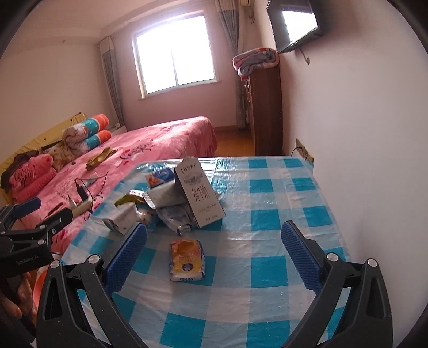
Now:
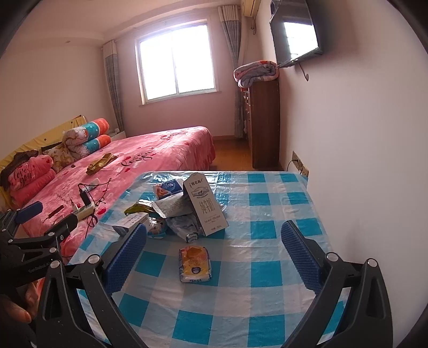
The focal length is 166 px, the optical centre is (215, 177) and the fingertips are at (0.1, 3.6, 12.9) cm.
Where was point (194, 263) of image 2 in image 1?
[185, 259]
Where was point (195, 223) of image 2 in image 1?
[189, 213]
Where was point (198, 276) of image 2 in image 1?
[189, 275]
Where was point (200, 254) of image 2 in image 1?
[193, 248]
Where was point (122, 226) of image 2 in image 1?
[109, 218]
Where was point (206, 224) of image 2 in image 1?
[199, 214]
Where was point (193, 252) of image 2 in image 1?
[184, 246]
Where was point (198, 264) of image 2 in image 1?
[190, 260]
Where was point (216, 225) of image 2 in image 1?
[211, 215]
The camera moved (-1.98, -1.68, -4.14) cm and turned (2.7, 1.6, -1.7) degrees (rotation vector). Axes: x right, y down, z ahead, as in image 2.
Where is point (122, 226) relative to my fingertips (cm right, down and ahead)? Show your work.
In image 1: (109, 218)
Lens distortion: too large to triangulate
Depth ≈ 29.0 cm
Right of the camera ≈ -18.9 cm
Down from the camera ≈ 10.1 cm
Offset = (right, down, depth) - fingertips = (-18.9, 10.1, 29.0) - (0.1, 3.6, 12.9) = (-19.0, 6.5, 16.1) cm
Would closing now pinch that exact spot? no
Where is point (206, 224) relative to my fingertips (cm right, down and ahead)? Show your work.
In image 1: (199, 214)
Lens distortion: small
Without the rotation = (199, 214) rotated by (-2.7, -1.6, 1.7) degrees = (193, 222)
Parallax in x = 193 - 206 = -13 px
Pixels from centre = 193 - 215 = -22 px
Depth = (focal length · move right - pixels from centre · move ahead) / parallax = (166 · (-1.98) - (-22) · (-4.14)) / (-13) = (-328.68 - 91.08) / (-13) = -419.76 / (-13) = 32.3 cm
Right of the camera ≈ -1.9 cm
Down from the camera ≈ 9.4 cm
Offset = (right, down, depth) - fingertips = (-1.9, 9.4, 32.3) - (0.1, 3.6, 12.9) = (-2.0, 5.8, 19.4) cm
Would closing now pinch that exact spot? no
